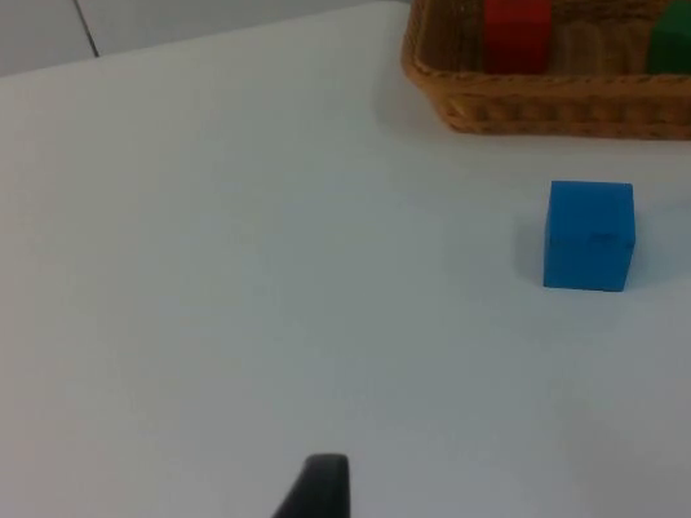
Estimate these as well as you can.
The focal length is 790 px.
When you look at this picture and think about how far things are from the camera, which would you say is nearer, point (638, 249) or point (160, 470)? Answer: Point (160, 470)
Quick one: point (663, 274) or point (34, 23), which is farther out from the camera? Answer: Point (34, 23)
Is point (592, 371) farther from the camera than point (426, 87)? Write 1 for yes and 0 for no. Answer: 0
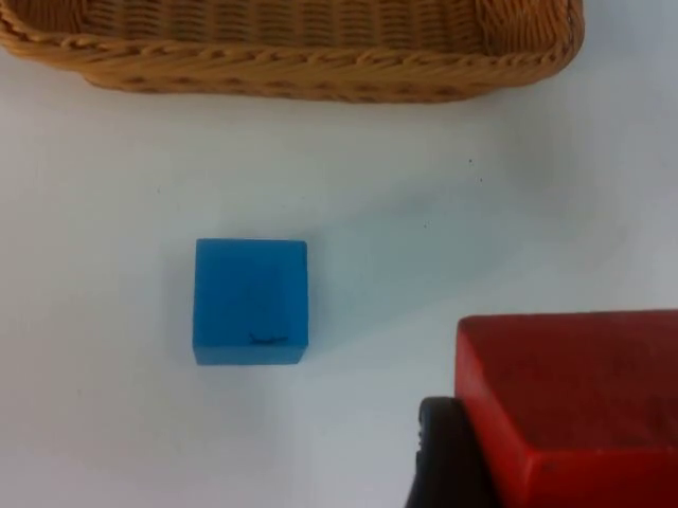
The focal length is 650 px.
When you look at this picture and think about how far things are from the camera, which would you say is nearer, point (132, 168) or point (106, 473)? Answer: Point (106, 473)
Quick one: point (459, 260) or point (487, 398), which is farther out from the camera? Answer: Point (459, 260)
Is point (374, 17) farther from the camera than point (573, 362)? Write 1 for yes and 0 for no. Answer: 1
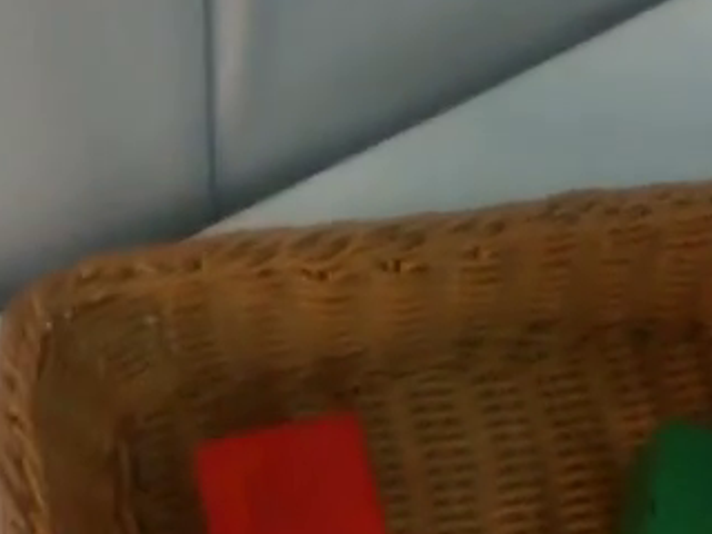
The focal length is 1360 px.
When you look at this picture and think about how far things are from the camera, which would you say is nearer, point (156, 345) or point (690, 107)? Answer: Point (156, 345)
Quick one: point (564, 281) or point (281, 521), which is farther out from the camera? Answer: Point (564, 281)
Is point (370, 199) farther from the camera than point (497, 230)? Write 1 for yes and 0 for no. Answer: 1
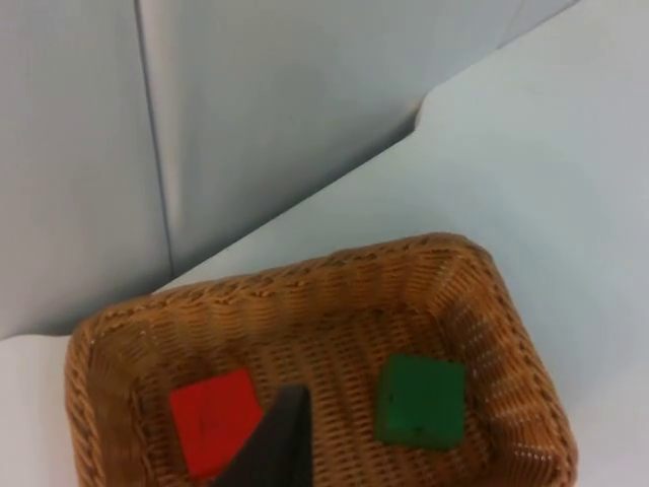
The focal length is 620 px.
When you look at this picture and think about how far things are from the camera, which would you say is nearer, point (72, 312) or point (21, 75)? Answer: Point (21, 75)
Quick one: point (438, 349) or point (147, 182), which is farther out from the camera? Answer: Point (438, 349)
Is point (402, 445) farther from the camera than point (284, 229)? Write 1 for yes and 0 for no. Answer: 0
